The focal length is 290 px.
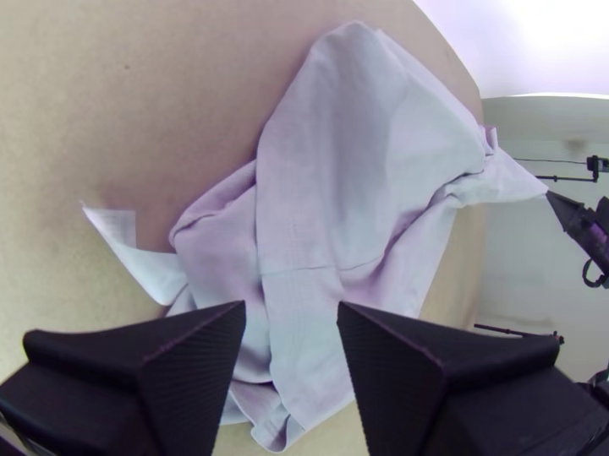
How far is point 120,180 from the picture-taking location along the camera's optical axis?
108 mm

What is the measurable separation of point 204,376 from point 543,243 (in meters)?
2.070

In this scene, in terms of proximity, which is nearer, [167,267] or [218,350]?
[218,350]

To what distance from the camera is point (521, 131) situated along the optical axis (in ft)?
4.512

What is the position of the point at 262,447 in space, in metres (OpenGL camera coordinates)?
(-0.031, -0.174, -0.181)

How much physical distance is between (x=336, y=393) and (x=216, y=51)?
0.240 meters

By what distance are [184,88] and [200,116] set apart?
1.7 cm

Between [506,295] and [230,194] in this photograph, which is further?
[506,295]

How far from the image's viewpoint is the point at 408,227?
25.5 cm

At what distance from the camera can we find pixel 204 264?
133 mm

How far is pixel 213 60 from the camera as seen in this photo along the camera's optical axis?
132 mm

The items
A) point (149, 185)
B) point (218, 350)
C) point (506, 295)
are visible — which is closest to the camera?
point (218, 350)

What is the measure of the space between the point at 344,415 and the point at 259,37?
340mm

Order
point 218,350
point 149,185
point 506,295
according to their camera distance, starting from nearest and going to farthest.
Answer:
point 218,350, point 149,185, point 506,295

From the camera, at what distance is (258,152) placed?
0.156 metres

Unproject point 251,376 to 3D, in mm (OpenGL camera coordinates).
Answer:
(-30, -87, -153)

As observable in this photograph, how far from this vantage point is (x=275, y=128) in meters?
0.162

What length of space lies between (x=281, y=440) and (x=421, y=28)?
52.2cm

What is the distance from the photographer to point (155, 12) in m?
0.102

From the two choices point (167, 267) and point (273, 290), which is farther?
point (273, 290)

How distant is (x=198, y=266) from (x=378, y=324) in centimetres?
9.3

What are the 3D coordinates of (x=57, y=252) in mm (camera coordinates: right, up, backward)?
(-103, -10, -89)

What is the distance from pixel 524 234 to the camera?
151.2 centimetres
